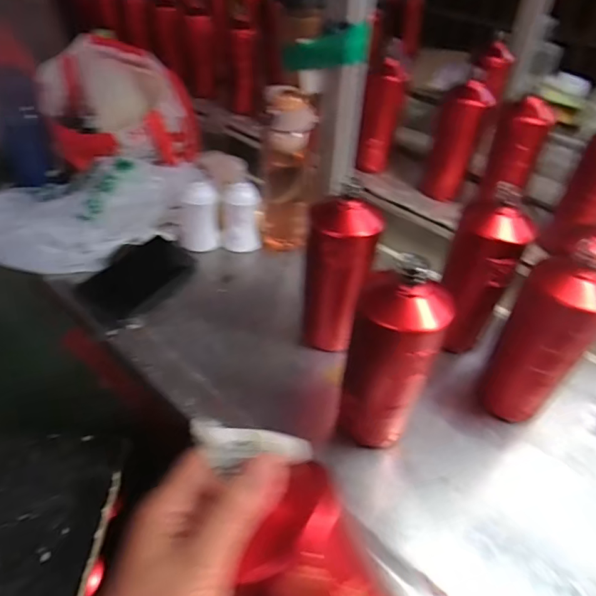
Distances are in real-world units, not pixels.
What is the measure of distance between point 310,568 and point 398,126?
2.878 ft

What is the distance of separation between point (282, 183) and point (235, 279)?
0.508 feet

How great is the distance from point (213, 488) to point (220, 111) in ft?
3.119

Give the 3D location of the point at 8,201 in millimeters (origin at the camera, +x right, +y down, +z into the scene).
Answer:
(-457, -152, 740)

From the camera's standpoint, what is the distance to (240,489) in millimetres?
223

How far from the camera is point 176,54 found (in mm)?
1126

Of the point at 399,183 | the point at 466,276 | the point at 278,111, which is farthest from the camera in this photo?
the point at 399,183

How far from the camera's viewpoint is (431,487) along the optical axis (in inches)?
18.55

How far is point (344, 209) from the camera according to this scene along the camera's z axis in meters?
0.480

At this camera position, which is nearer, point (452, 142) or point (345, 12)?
point (345, 12)

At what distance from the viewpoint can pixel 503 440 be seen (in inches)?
19.76

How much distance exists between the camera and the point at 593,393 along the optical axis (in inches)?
22.10

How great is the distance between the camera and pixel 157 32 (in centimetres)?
112.4

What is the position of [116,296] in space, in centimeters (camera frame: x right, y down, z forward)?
(-23.9, -0.2, 61.7)

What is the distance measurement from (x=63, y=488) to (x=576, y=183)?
78.9 cm

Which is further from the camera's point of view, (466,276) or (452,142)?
(452,142)

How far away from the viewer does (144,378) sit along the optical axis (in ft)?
1.767

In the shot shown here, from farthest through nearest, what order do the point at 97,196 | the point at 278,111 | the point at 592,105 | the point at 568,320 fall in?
the point at 592,105, the point at 97,196, the point at 278,111, the point at 568,320

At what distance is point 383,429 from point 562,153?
80.2 centimetres

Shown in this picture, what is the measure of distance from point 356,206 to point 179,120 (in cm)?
42.7

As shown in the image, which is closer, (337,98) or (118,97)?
(337,98)

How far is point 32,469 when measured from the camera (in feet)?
1.897

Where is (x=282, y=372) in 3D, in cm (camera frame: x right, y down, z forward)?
(-1.9, 8.9, 56.3)
